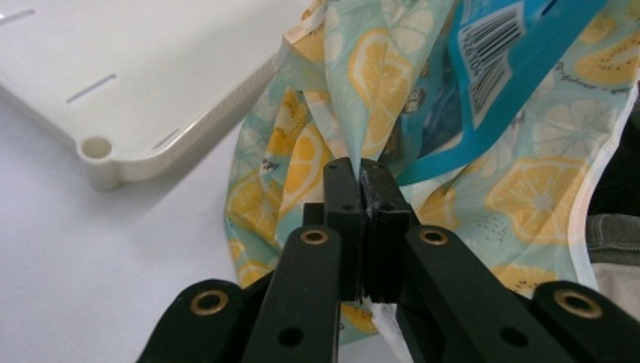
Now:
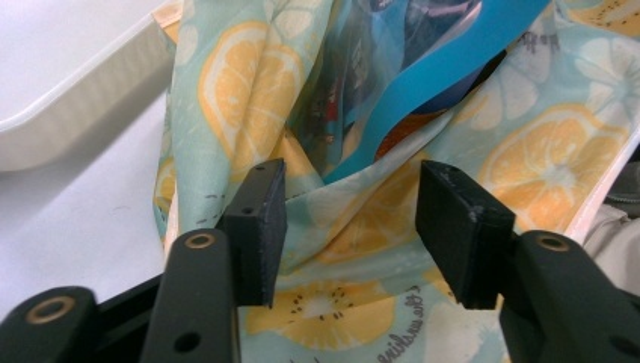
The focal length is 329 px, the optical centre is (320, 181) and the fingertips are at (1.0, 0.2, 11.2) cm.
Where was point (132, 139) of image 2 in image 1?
[209, 165]
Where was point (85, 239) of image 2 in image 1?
[177, 236]
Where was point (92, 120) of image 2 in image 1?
[187, 148]
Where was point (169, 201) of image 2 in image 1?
[238, 214]
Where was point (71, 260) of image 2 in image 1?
[168, 250]
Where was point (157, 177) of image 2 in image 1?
[228, 194]
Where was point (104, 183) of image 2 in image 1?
[191, 195]
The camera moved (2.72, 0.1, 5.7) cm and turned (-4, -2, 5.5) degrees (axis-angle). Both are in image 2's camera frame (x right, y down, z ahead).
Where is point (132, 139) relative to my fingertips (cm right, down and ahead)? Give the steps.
In image 1: (209, 165)
Lens distortion: small
With the camera's turn undone = (209, 165) rotated by (4, 2, -5.5) degrees = (219, 152)
Shift in x = 219 - 132 = 87 px
Pixels from centre = 219 - 320 = -101 px
Depth = (focal length * move right - pixels from centre * move ahead) / shift = (329 * 2.72 - (-101) * 5.7) / 87 = (894.88 - (-575.7)) / 87 = 1470.58 / 87 = 16.9 cm
Right of the camera = (x - centre x) * depth / focal length = (132 - 320) * 16.9 / 329 = -9.7 cm
Down from the camera = (y - centre y) * depth / focal length = (139 - 181) * 16.9 / 329 = -2.2 cm
Offset = (right, down, depth) - fingertips = (-9.7, -2.2, 16.9) - (1.0, 0.2, 11.2) = (-10.7, -2.4, 5.7) cm
Between the fingers? no
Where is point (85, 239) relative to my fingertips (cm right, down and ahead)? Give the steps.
In image 1: (177, 236)
Lens distortion: small
With the camera's turn undone = (177, 236) rotated by (4, 2, -5.5) degrees = (197, 225)
Shift in x = 197 - 85 = 112 px
Pixels from centre = 197 - 320 = -123 px
Depth = (focal length * move right - pixels from centre * move ahead) / shift = (329 * 2.72 - (-123) * 5.7) / 112 = (894.88 - (-701.1)) / 112 = 1595.98 / 112 = 14.2 cm
Right of the camera = (x - centre x) * depth / focal length = (85 - 320) * 14.2 / 329 = -10.1 cm
Down from the camera = (y - centre y) * depth / focal length = (239 - 181) * 14.2 / 329 = 2.5 cm
Offset = (right, down, depth) - fingertips = (-10.1, 2.5, 14.2) - (1.0, 0.2, 11.2) = (-11.1, 2.3, 3.0) cm
Between the fingers? no
